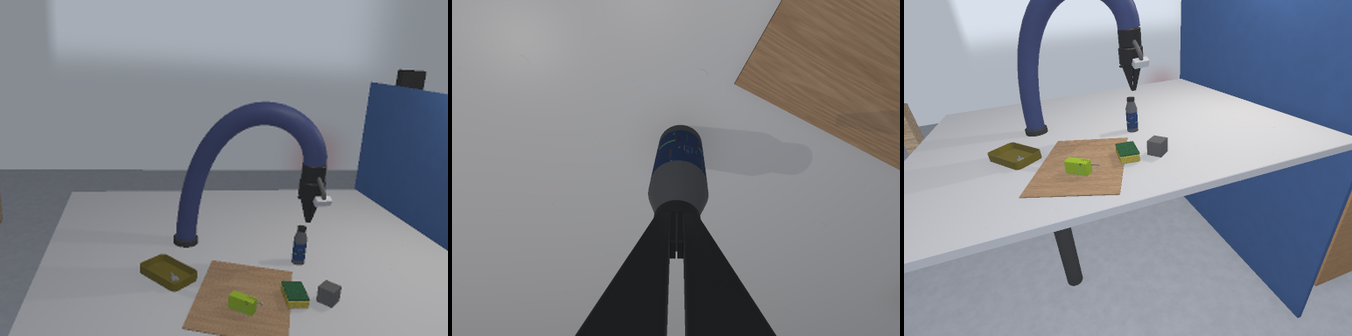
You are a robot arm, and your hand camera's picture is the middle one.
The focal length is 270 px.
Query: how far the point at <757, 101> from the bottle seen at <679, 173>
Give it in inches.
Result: approximately 5in
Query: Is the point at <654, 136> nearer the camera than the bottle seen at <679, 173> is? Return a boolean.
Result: false
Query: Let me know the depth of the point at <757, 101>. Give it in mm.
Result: approximately 251mm
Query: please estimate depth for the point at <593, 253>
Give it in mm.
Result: approximately 353mm
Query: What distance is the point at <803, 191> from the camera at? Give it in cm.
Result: approximately 30cm
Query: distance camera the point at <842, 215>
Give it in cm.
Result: approximately 31cm
